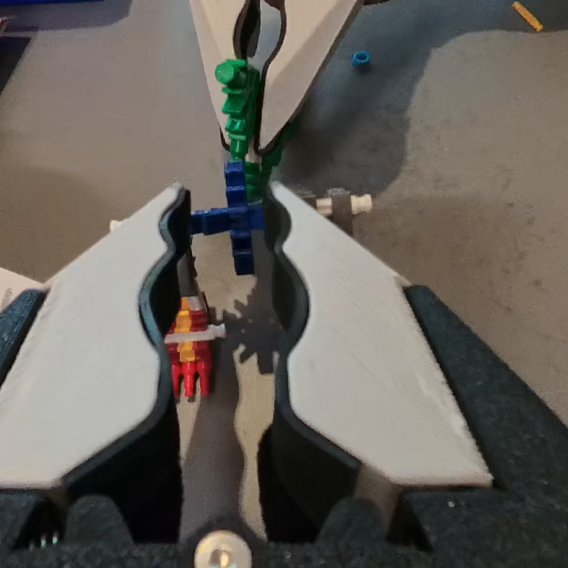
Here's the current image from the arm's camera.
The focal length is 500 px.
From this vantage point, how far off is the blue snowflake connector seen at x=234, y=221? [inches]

6 inches

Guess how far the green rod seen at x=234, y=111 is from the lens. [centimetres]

15 centimetres

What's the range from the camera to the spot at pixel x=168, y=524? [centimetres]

19 centimetres

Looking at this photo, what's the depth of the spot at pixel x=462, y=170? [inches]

10 inches

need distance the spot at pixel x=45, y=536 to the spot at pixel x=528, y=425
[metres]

0.07 metres

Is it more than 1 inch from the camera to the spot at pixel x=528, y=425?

yes

